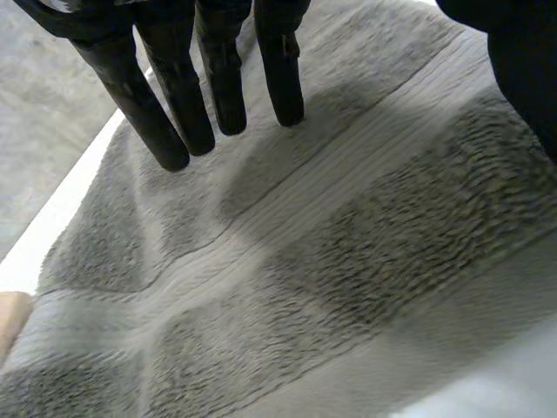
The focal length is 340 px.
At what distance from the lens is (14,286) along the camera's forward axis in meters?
0.437

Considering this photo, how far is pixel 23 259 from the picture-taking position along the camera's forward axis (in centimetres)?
48.0

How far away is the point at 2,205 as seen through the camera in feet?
1.847

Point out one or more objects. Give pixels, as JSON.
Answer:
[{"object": "woven band", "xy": [287, 219]}]
